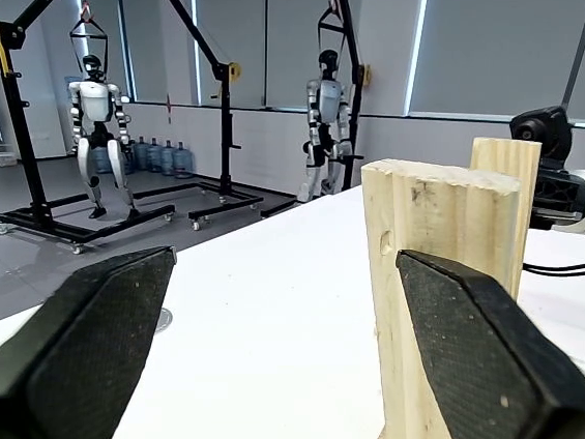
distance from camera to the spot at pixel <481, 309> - 60 millimetres.
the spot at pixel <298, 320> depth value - 394 millimetres.
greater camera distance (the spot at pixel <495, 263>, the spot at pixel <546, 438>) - The spot at pixel <495, 263>.
